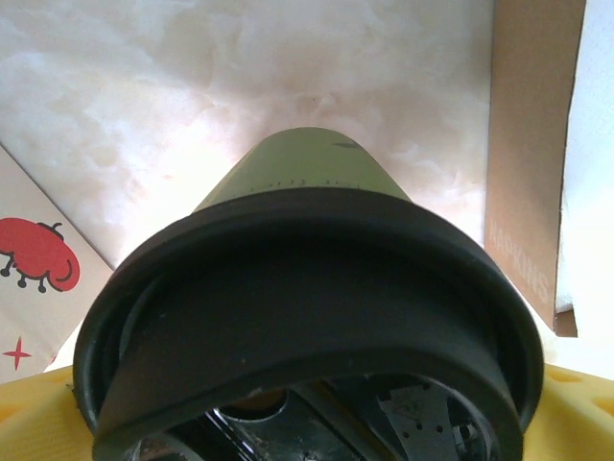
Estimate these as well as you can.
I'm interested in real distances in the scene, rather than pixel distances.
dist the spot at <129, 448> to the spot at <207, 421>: 1.6cm
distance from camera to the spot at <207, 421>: 6.8cm
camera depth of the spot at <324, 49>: 14.1cm
